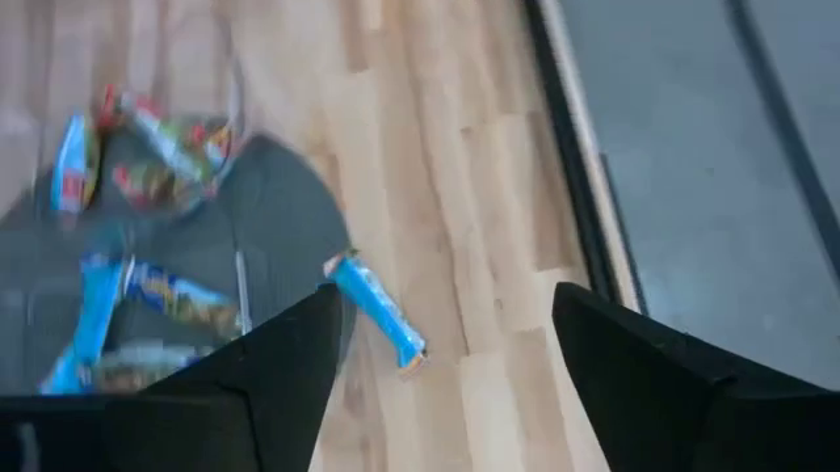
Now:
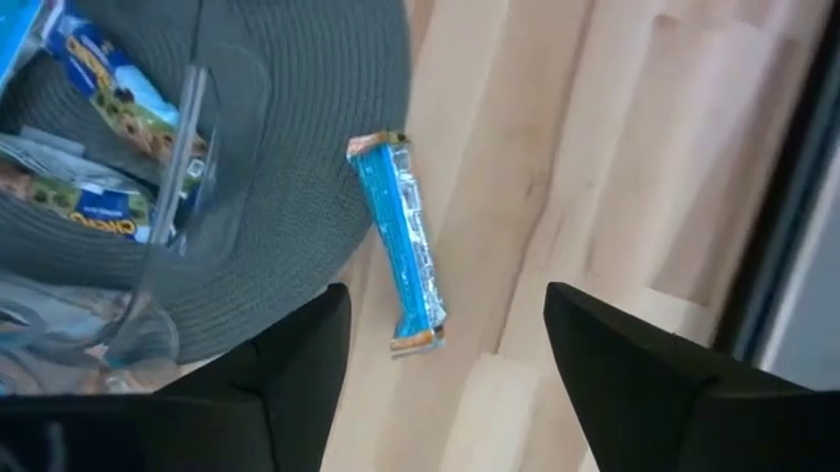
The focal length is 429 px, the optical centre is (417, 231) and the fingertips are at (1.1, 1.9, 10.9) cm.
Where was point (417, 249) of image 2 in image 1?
[389, 308]
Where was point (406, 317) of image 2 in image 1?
[400, 352]
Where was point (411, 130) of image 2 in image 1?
[356, 244]
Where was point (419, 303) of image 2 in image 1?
[404, 340]
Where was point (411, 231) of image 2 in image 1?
[380, 299]
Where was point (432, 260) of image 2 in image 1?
[401, 310]
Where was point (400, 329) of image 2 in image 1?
[400, 362]
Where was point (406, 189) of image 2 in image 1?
[367, 277]
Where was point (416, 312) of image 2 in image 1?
[405, 346]
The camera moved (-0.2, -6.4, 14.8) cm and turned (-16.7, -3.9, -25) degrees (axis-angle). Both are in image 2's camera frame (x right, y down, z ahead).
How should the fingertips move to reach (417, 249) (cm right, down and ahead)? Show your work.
Match in image 1: (389, 308)
Lens distortion: small
Corrected for the turn = (389, 308) rotated by (16.7, 3.9, 25) degrees = (415, 173)
Shift in y = 173 - 249 = -76 px
Pixels from centre = 173 - 231 = -58 px
Depth = (focal length * move down - pixels from centre * move ahead) / shift = (429 * (-6.4) - (-58) * 14.8) / (-76) = (-2745.6 - (-858.4)) / (-76) = -1887.2 / (-76) = 24.8 cm
Right of the camera = (x - centre x) * depth / focal length = (417 - 417) * 24.8 / 429 = 0.0 cm
Down from the camera = (y - centre y) * depth / focal length = (249 - 231) * 24.8 / 429 = 1.0 cm
Offset = (right, down, depth) - fingertips = (0.0, 1.0, 24.8) - (1.1, 1.9, 10.9) = (-1.1, -0.9, 13.9) cm
Is that point where the fingertips would close? no
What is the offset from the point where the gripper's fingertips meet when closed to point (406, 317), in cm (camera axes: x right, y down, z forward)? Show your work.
Match in image 1: (400, 352)
Lens distortion: small
Corrected for the turn = (400, 352) rotated by (16.7, 3.9, 25) degrees = (407, 216)
Shift in y = 216 - 317 = -101 px
Pixels from centre = 216 - 231 = -15 px
Depth = (focal length * move down - pixels from centre * move ahead) / shift = (429 * (-6.4) - (-15) * 14.8) / (-101) = (-2745.6 - (-222)) / (-101) = -2523.6 / (-101) = 25.0 cm
Right of the camera = (x - centre x) * depth / focal length = (406 - 417) * 25.0 / 429 = -0.6 cm
Down from the camera = (y - centre y) * depth / focal length = (317 - 231) * 25.0 / 429 = 5.0 cm
Offset = (right, down, depth) - fingertips = (-0.6, 5.0, 25.0) - (1.1, 1.9, 10.9) = (-1.7, 3.1, 14.1) cm
Is that point where the fingertips would close? no
